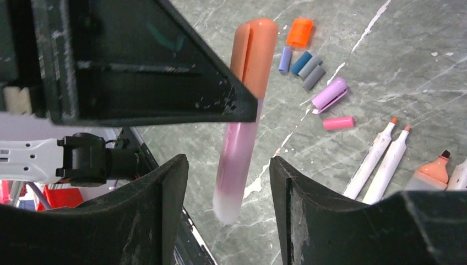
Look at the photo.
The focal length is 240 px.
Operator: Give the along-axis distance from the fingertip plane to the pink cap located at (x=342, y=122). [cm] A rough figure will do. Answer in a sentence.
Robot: Ignoring sideways offset, the pink cap located at (x=342, y=122) is ahead of the fingertips along the gripper's pointing direction by 9 centimetres.
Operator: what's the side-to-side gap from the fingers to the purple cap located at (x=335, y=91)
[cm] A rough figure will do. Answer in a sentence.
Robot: To line the gripper up with the purple cap located at (x=335, y=91), it needs to move 11 centimetres right.
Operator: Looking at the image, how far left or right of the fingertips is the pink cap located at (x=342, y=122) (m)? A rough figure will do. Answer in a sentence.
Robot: The TCP must translate sideways to align with the pink cap located at (x=342, y=122), by 0.12 metres right.
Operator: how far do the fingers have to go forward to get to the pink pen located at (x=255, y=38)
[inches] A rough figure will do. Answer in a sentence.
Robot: Ignoring sideways offset, the pink pen located at (x=255, y=38) is ahead of the fingertips along the gripper's pointing direction by 1 inch.
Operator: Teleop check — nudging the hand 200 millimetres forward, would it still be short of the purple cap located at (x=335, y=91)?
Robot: no
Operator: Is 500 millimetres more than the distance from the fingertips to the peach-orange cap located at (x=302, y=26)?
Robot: yes
